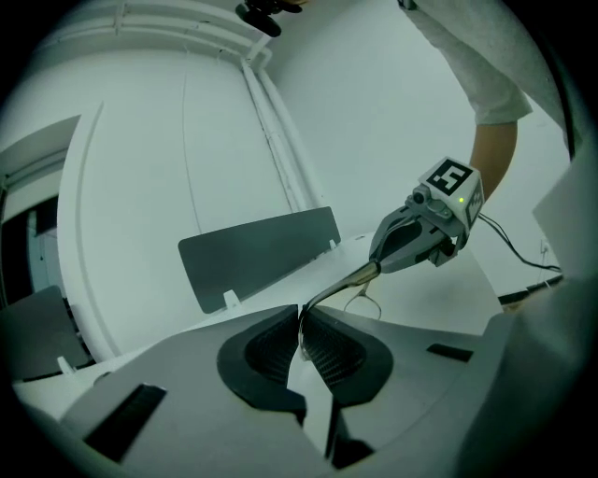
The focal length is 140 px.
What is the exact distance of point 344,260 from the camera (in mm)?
548

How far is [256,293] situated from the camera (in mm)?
486

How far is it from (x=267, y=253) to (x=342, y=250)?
39.4 cm

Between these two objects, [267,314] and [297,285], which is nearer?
[267,314]

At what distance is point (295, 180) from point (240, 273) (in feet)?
1.94

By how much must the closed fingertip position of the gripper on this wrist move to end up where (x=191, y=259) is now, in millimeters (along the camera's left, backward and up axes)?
(329, -243, -12)

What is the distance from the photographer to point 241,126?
72.0 centimetres

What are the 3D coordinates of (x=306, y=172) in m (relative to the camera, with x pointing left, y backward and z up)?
(-0.040, -0.938, 0.456)

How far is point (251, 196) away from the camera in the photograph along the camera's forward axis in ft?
2.25

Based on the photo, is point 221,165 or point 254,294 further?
point 221,165

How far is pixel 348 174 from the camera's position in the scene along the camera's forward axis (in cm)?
86.4

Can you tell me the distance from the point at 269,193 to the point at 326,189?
41.5 cm

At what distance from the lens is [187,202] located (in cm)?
46.8

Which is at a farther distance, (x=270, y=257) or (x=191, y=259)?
(x=270, y=257)

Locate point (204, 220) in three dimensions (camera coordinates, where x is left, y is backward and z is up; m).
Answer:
(0.388, -0.505, 0.066)

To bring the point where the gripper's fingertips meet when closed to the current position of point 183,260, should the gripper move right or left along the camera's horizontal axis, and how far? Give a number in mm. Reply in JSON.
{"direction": "left", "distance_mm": 345}

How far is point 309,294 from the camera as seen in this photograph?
1.187ft

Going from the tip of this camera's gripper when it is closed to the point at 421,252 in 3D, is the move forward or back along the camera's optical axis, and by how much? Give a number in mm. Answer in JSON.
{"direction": "forward", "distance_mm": 44}

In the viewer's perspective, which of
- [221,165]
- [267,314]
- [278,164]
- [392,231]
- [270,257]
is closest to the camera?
[267,314]

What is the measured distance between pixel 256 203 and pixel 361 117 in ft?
2.90

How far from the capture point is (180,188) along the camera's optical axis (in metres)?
0.46

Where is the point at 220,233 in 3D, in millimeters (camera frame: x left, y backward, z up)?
(265, -430, 11)

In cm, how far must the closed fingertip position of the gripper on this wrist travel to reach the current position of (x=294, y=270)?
52.7

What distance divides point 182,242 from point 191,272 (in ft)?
0.30

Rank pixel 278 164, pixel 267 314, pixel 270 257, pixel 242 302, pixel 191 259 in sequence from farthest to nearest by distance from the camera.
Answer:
1. pixel 278 164
2. pixel 270 257
3. pixel 242 302
4. pixel 191 259
5. pixel 267 314

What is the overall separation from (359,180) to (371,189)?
96 mm

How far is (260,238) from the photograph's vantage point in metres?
0.53
